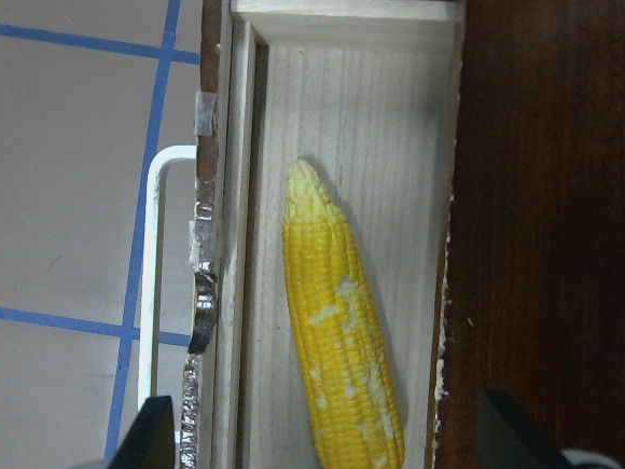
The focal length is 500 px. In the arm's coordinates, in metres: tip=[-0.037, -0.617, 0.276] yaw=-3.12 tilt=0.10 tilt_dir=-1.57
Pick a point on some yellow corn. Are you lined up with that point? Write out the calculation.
Yellow corn: pixel (338, 339)
Going straight down, the gripper lands at: (305, 330)
Error right in the picture ~ 0.018 m
Error up in the picture ~ -0.004 m
Picture right, in the arm's axes = (cos(yaw), sin(yaw)) = (cos(-3.12), sin(-3.12)) = (-1.000, -0.022)
Picture up, in the arm's axes = (-sin(yaw), cos(yaw)) = (0.022, -1.000)
Move = error right * picture right + error up * picture up = 0.018 * (-1.000, -0.022) + (-0.004) * (0.022, -1.000) = (-0.018, 0.004) m
Goal = tip + move = (-0.037, -0.617) + (-0.018, 0.004) = (-0.055, -0.613) m
Distance to move = sqrt((-0.018)**2 + 0.004**2) = 0.018 m
Lined up (within 0.02 m)? 0.018 < 0.02, so yes
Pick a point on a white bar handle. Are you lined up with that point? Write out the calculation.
White bar handle: pixel (170, 155)
Going straight down, the gripper lands at: (305, 330)
Error right in the picture ~ -0.080 m
Error up in the picture ~ 0.100 m
Picture right, in the arm's axes = (cos(yaw), sin(yaw)) = (cos(-3.12), sin(-3.12)) = (-1.000, -0.022)
Picture up, in the arm's axes = (-sin(yaw), cos(yaw)) = (0.022, -1.000)
Move = error right * picture right + error up * picture up = -0.080 * (-1.000, -0.022) + 0.100 * (0.022, -1.000) = (0.082, -0.098) m
Goal = tip + move = (-0.037, -0.617) + (0.082, -0.098) = (0.045, -0.715) m
Distance to move = sqrt(0.082**2 + (-0.098)**2) = 0.128 m
Lined up (within 0.02 m)? 0.128 >= 0.02, so no
